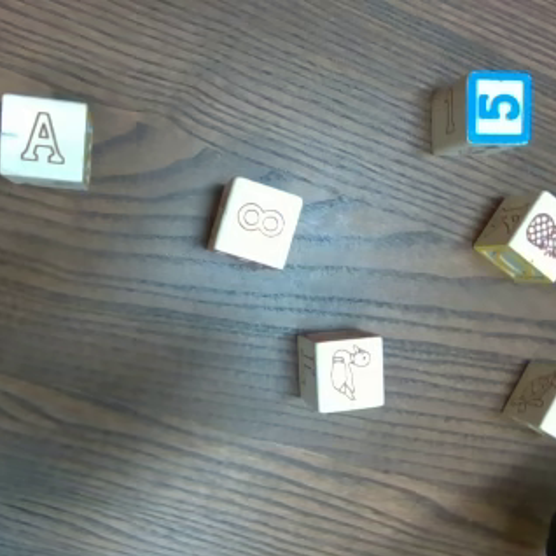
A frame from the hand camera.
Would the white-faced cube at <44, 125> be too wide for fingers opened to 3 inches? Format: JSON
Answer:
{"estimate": false}
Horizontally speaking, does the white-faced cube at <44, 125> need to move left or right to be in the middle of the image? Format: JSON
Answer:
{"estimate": "right"}
